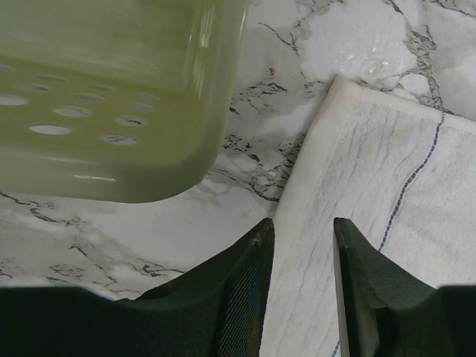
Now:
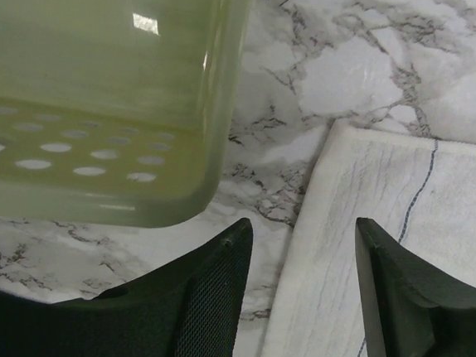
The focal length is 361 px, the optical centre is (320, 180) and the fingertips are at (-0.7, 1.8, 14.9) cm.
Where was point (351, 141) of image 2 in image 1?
[353, 101]
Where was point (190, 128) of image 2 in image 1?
[176, 89]
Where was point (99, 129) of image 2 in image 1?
[64, 85]
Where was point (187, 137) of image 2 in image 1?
[172, 98]
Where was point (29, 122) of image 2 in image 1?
out of view
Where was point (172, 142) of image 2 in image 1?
[155, 103]
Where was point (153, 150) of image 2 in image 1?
[133, 111]
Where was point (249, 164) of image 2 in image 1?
[243, 135]
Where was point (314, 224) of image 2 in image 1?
[305, 194]
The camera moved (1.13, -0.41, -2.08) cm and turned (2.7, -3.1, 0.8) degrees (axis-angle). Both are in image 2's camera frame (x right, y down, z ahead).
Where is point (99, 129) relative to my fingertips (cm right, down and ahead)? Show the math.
Match in image 1: (64, 85)
Lens distortion: small
Without the rotation = (64, 85) rotated by (-2.7, 3.1, -0.8) degrees = (94, 109)
Parallax in y = 109 - 129 = -20 px
Pixels from centre = 109 - 180 = -71 px
Depth = (focal length * move down - pixels from centre * move ahead) / parallax = (361 * (-0.41) - (-71) * (-2.08)) / (-20) = (-148.01 - 147.68) / (-20) = -295.69 / (-20) = 14.8 cm
Right of the camera = (x - centre x) * depth / focal length = (99 - 320) * 14.8 / 361 = -9.1 cm
Down from the camera = (y - centre y) * depth / focal length = (129 - 180) * 14.8 / 361 = -2.1 cm
Offset = (right, down, depth) - fingertips = (-9.1, -2.1, 14.8) - (-0.7, 1.8, 14.9) = (-8.4, -3.9, -0.1) cm
If I closed now, would that point be between the fingertips? no
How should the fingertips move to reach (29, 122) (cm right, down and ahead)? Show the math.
Match in image 1: out of view, so can't triangulate
Depth: about 13.6 cm
Right of the camera: about -11.2 cm
Down from the camera: about -2.2 cm
Offset = (right, down, depth) - fingertips = (-11.2, -2.2, 13.6) - (-0.7, 1.8, 14.9) = (-10.5, -4.0, -1.3) cm
If I closed now, would that point be between the fingertips? no
